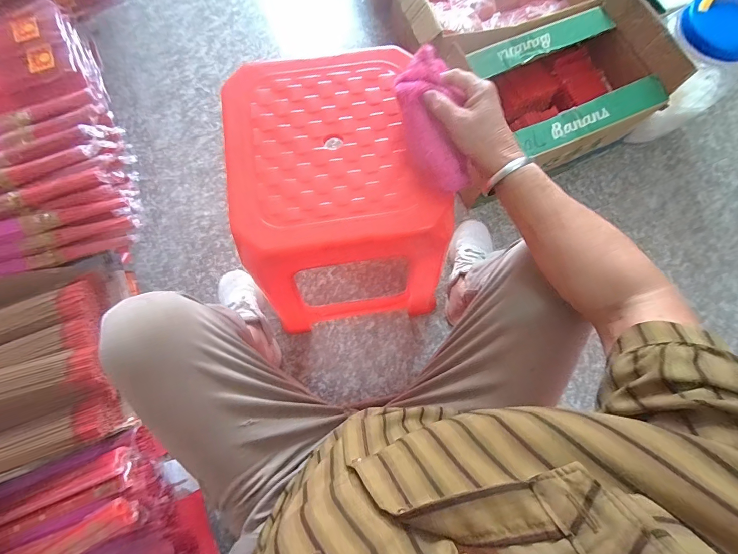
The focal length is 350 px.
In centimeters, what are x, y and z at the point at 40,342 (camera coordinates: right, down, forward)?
(-61.3, 12.2, 66.1)

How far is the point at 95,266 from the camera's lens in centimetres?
75.5

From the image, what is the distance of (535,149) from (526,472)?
2.302 ft

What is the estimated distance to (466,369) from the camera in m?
0.472

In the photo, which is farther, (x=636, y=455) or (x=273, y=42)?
(x=273, y=42)

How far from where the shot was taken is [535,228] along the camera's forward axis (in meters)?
0.390

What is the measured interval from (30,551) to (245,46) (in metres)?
1.298

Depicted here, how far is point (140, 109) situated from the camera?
107.1 centimetres

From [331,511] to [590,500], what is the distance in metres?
0.154

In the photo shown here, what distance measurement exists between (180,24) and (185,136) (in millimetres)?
406

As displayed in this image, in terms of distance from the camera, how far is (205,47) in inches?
43.61

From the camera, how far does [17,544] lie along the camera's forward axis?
2.003ft

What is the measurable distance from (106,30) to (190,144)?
52.2cm

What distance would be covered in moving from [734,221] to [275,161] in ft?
3.751

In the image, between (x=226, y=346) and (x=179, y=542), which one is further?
(x=179, y=542)

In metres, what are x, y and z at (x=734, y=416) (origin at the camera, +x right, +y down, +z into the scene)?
(0.231, 0.088, 0.224)

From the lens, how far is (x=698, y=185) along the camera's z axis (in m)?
0.923

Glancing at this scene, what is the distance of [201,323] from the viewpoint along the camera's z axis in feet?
1.414

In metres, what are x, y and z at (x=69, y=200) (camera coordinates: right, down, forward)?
(-0.561, -0.142, 0.663)

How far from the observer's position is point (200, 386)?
15.89 inches

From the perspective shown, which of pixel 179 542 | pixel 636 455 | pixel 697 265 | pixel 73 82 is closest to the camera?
pixel 636 455

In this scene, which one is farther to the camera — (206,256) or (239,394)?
(206,256)

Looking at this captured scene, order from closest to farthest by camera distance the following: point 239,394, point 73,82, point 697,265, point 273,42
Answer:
1. point 239,394
2. point 73,82
3. point 697,265
4. point 273,42
